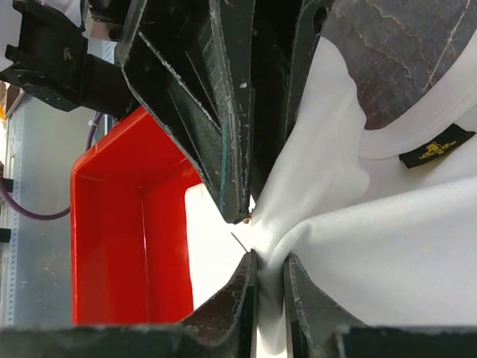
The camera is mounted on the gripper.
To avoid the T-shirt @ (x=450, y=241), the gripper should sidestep left.
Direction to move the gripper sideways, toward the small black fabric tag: right.
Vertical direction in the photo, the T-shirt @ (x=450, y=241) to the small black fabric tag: up.
